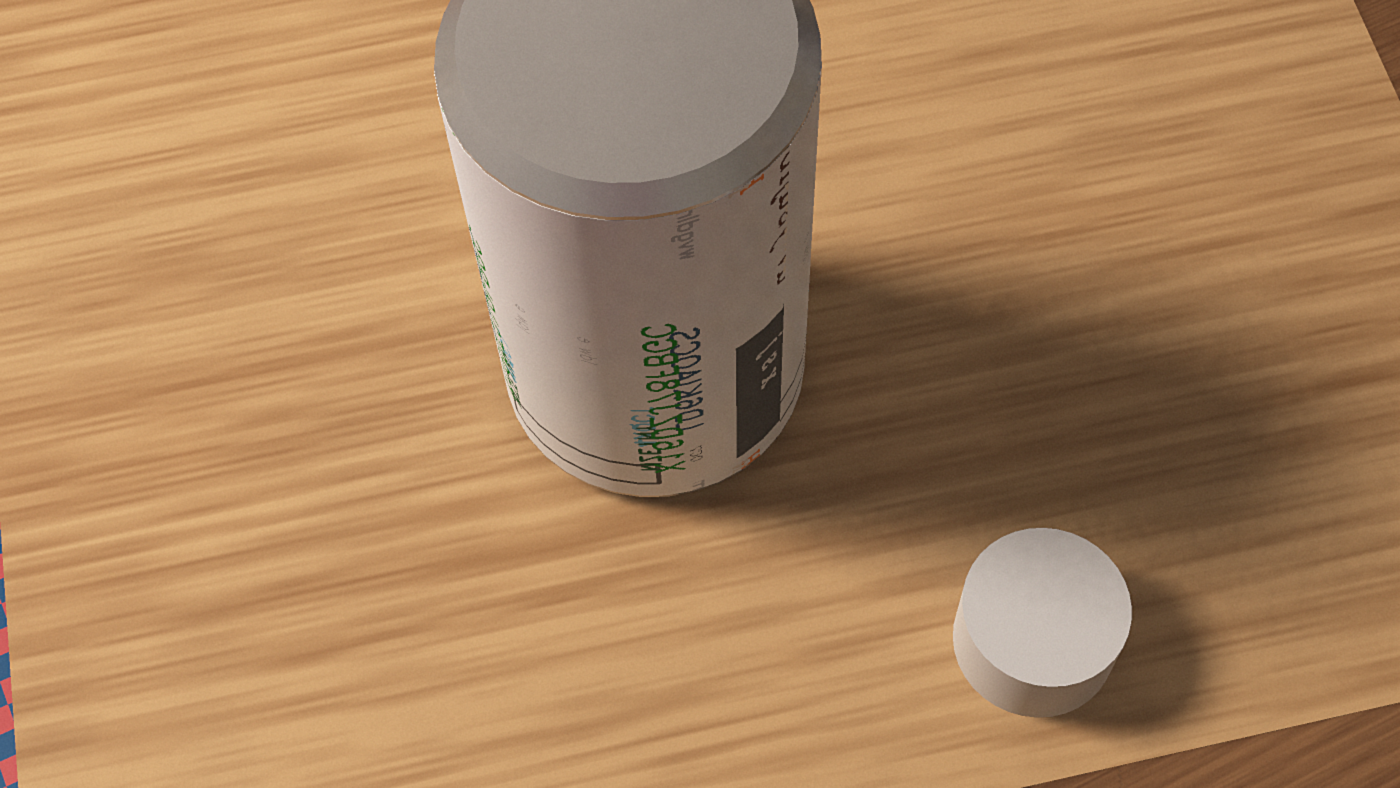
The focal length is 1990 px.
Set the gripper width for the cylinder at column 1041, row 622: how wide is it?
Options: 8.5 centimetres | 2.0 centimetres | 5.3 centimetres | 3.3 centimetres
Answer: 3.3 centimetres
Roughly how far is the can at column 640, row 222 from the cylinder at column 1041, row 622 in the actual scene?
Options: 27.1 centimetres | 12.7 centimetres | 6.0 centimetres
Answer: 12.7 centimetres
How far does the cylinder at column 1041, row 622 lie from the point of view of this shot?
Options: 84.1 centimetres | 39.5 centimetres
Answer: 39.5 centimetres
